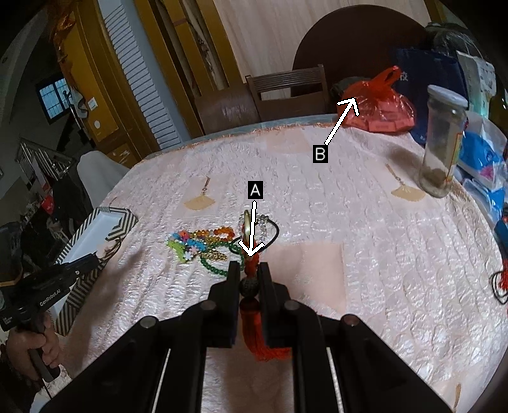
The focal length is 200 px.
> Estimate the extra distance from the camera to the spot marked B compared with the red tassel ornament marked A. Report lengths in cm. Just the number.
28.4
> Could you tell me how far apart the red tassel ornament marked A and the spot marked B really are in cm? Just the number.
52.3
